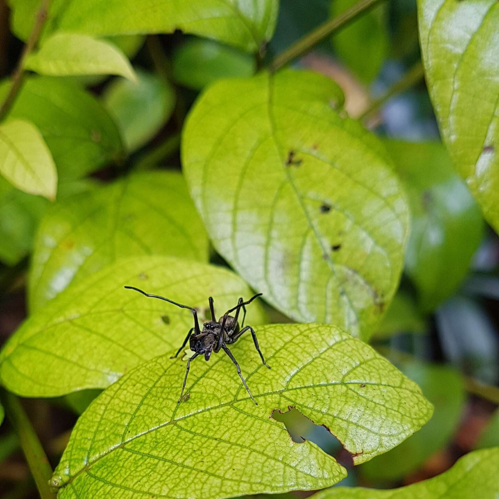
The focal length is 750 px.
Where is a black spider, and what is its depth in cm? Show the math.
Position in the image: (213, 335)
Opposite edges: (125, 287), (269, 366)
Size in the image = √((269 − 125)² + (366 − 287)²) = 164 px
Physical size ≈ 2.1 cm
Distance from the camera = focal length × physical size ÷ size in the image = 750 × 2.1 ÷ 164 = 9.6 cm
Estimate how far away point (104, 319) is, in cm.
9.3
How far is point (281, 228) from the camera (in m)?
0.097
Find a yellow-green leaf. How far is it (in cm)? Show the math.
Position in the image: (237, 425)
Opposite edges: (61, 461), (414, 383)
Size in the image = √((414 − 61)² + (461 − 383)²) = 362 px
Physical size ≈ 3.9 cm
Distance from the camera = focal length × physical size ÷ size in the image = 750 × 3.9 ÷ 362 = 8.1 cm
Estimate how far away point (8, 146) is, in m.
0.092
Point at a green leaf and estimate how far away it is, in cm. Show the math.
Position in the image: (297, 198)
Opposite edges: (221, 80), (377, 320)
Size in the image = √((377 − 221)² + (320 − 80)²) = 286 px
Physical size ≈ 3.8 cm
Distance from the camera = focal length × physical size ÷ size in the image = 750 × 3.8 ÷ 286 = 10.0 cm
